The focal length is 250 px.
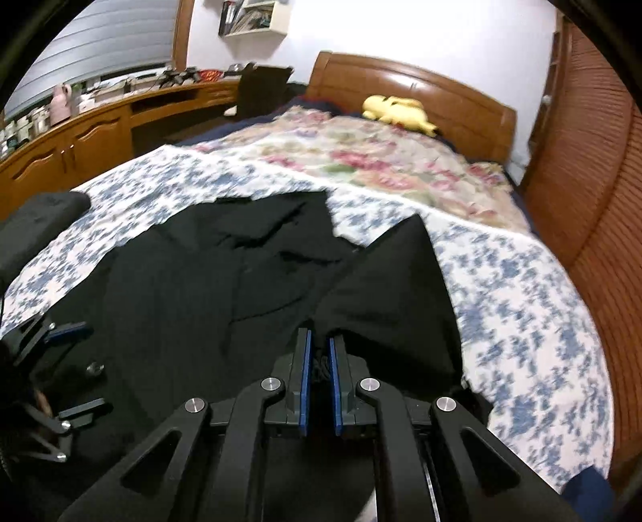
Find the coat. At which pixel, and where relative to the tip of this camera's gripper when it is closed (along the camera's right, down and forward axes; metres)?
[201, 289], offset (-0.155, -0.015, 0.161)

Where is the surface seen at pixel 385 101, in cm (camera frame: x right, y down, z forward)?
(36.6, -98.3, 114.5)

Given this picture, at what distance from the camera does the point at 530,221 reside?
70.3 centimetres

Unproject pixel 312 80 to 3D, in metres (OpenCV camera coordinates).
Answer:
(-0.067, -1.333, 1.339)

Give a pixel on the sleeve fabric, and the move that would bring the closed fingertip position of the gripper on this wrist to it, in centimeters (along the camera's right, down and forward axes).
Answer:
(397, 281), offset (4.0, -3.2, 0.1)

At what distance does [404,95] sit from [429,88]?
0.569 ft

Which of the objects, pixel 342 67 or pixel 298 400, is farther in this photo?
pixel 342 67

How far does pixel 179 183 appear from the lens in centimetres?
50.7

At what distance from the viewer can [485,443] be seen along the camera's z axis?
0.146ft

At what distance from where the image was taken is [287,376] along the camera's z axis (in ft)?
0.27

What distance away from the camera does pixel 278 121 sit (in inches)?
42.59

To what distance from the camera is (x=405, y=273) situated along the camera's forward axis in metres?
0.14

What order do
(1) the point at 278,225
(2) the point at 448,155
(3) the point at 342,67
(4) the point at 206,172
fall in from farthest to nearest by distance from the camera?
1. (3) the point at 342,67
2. (2) the point at 448,155
3. (4) the point at 206,172
4. (1) the point at 278,225

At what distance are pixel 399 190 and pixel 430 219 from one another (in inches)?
6.81

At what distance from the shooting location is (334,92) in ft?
4.36

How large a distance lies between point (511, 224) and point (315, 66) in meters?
1.60

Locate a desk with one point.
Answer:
[100, 129]

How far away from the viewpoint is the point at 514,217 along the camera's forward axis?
664 millimetres

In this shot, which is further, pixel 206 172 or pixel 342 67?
pixel 342 67

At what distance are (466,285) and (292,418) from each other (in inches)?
15.76
